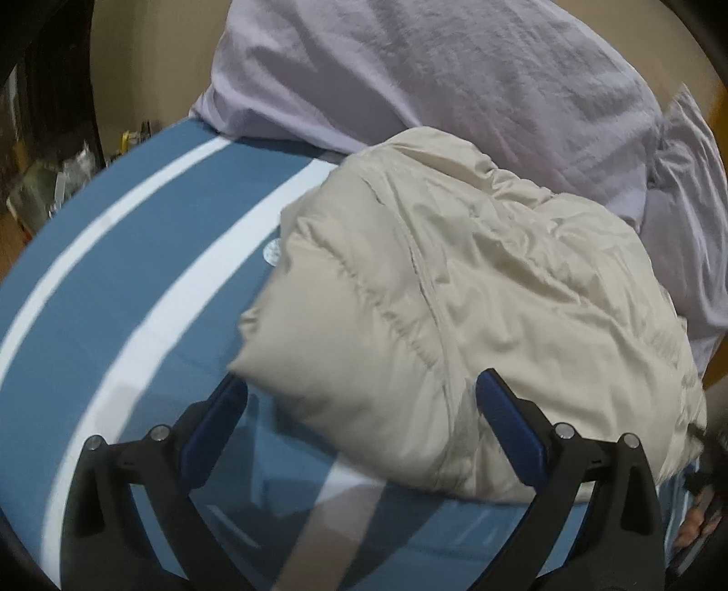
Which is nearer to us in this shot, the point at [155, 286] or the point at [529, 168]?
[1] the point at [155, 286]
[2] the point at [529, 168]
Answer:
[1]
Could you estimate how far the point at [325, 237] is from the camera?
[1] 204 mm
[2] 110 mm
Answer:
[2]
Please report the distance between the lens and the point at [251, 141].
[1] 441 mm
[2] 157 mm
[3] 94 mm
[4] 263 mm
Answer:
[4]
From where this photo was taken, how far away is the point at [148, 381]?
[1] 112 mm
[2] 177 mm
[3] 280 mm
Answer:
[1]
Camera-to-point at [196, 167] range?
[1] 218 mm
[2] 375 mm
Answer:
[1]
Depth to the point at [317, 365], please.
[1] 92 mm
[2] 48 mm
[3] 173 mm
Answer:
[1]
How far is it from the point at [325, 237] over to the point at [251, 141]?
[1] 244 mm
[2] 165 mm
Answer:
[1]
